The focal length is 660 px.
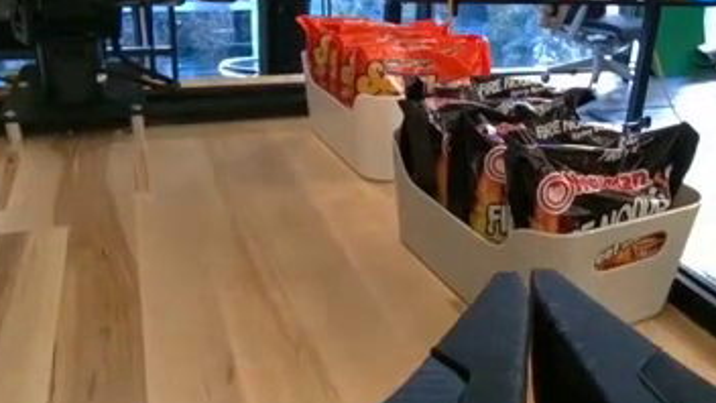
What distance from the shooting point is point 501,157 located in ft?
1.24

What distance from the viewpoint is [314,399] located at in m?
0.35

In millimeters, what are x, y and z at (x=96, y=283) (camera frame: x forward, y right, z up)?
(451, -162, -52)

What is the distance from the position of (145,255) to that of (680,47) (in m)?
4.87

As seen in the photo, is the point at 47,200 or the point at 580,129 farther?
the point at 47,200

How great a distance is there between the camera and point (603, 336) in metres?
0.07

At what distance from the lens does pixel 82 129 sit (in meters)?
0.72

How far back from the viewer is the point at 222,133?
721 mm

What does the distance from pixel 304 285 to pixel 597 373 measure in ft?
1.28

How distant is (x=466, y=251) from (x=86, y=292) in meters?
0.24

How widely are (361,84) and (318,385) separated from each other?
305 millimetres

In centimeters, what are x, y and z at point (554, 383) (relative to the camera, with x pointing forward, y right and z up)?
(8.2, 2.5, -2.3)

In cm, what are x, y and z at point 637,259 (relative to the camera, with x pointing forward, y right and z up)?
(36.8, 16.5, -3.5)

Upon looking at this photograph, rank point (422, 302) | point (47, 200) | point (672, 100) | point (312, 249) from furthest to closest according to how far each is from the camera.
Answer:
point (672, 100) > point (47, 200) > point (312, 249) > point (422, 302)

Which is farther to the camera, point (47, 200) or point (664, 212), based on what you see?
point (47, 200)

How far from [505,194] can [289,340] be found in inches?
5.96

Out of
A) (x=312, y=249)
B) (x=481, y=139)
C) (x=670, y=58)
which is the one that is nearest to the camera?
(x=481, y=139)

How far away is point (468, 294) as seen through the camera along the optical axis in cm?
40.6

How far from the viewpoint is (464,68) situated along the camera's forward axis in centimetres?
58.9

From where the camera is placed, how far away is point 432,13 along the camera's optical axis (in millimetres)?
2786

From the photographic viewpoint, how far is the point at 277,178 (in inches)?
24.22

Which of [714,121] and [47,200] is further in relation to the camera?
[714,121]
